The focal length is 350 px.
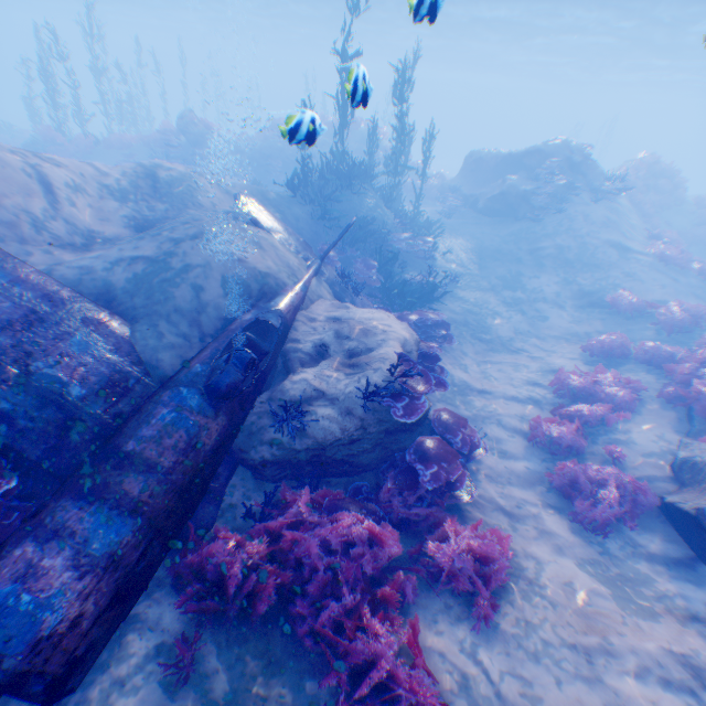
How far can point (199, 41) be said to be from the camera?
201ft

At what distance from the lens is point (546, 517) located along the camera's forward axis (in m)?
6.61

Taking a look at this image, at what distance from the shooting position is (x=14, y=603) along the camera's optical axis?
2.92 metres

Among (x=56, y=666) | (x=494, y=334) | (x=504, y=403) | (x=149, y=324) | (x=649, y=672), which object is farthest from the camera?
(x=494, y=334)

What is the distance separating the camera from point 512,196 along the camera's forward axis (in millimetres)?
17766

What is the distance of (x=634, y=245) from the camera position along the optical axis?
648 inches

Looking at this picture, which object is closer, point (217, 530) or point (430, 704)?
point (430, 704)

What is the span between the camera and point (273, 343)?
6.89 metres

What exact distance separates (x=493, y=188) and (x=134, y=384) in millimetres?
19468

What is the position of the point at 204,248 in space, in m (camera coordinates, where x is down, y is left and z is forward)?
(-2.10, 2.99, 7.12)

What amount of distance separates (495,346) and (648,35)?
35.8 meters

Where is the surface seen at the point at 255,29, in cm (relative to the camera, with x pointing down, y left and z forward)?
(-4193, 1264, 4572)

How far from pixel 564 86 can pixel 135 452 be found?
78844 millimetres

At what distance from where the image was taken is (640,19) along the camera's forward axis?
25.5 m

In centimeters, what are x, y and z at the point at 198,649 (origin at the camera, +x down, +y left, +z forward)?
(328, 172, 391)

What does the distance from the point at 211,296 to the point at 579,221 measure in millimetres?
17320

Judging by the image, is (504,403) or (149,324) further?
(504,403)

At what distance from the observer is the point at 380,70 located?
217ft

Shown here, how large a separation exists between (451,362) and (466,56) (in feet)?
173

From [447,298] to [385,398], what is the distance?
8676mm

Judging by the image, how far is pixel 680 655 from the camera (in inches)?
170

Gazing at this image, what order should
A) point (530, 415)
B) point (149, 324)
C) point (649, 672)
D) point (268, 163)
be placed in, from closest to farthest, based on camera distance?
1. point (649, 672)
2. point (149, 324)
3. point (530, 415)
4. point (268, 163)

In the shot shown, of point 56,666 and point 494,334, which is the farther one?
point 494,334
